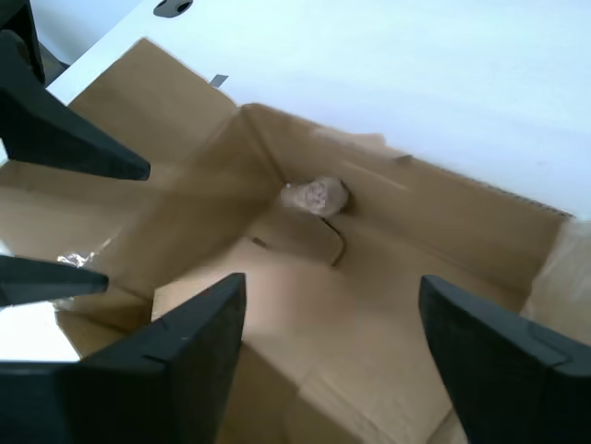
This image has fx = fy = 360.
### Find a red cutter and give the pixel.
Not visible.

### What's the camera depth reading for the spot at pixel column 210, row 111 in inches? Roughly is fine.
11

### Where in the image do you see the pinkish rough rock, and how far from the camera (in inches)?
column 316, row 196, 12 inches

